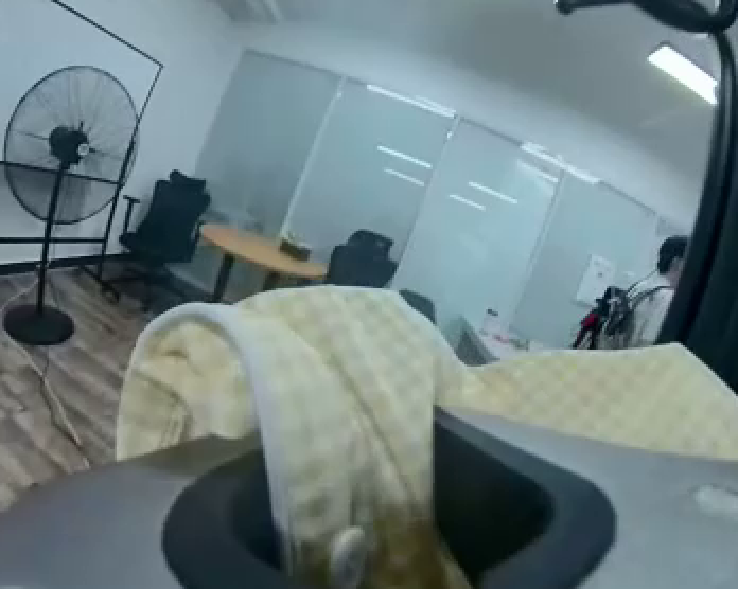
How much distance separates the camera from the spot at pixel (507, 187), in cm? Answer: ~246 cm
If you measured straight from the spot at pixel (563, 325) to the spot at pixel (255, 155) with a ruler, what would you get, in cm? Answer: ~317 cm
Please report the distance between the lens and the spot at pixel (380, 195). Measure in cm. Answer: ~253 cm
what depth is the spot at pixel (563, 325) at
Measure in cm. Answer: ~266 cm
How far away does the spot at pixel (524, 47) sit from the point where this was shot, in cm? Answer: ~212 cm
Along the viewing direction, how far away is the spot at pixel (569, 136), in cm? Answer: ~231 cm
